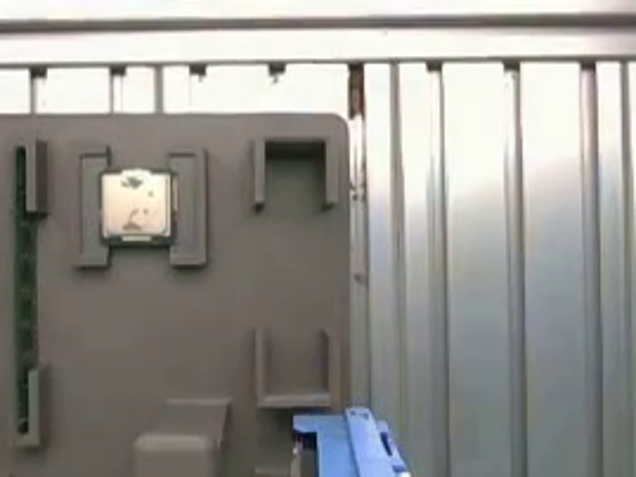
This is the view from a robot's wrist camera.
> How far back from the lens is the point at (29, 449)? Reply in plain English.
The camera is 0.453 m from the point at (29, 449).
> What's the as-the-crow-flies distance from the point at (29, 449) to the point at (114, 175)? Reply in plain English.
About 0.141 m apart.
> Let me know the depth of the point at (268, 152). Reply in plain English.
Around 0.456 m.
